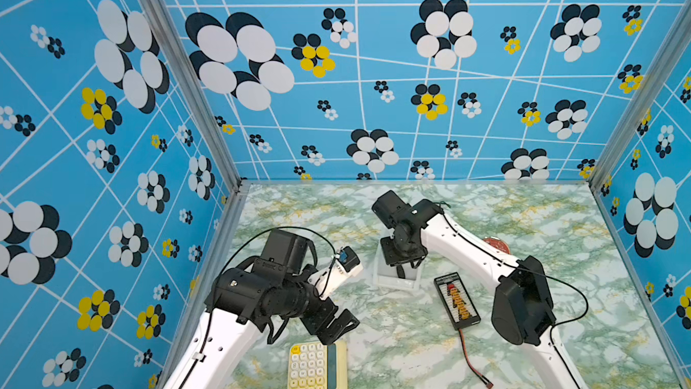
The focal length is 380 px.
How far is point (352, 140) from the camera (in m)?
1.15
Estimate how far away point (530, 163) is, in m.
1.22
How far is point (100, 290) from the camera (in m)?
0.71
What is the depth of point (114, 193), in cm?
74.5
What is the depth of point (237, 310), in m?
0.47
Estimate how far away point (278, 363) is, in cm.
86.9
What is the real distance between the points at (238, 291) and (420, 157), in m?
0.82
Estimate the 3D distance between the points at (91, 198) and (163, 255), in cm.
24.7
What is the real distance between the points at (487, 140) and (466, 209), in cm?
21.8
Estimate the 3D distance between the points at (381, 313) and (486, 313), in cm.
26.2
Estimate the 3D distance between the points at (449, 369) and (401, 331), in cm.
14.0
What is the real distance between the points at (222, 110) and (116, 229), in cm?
44.9
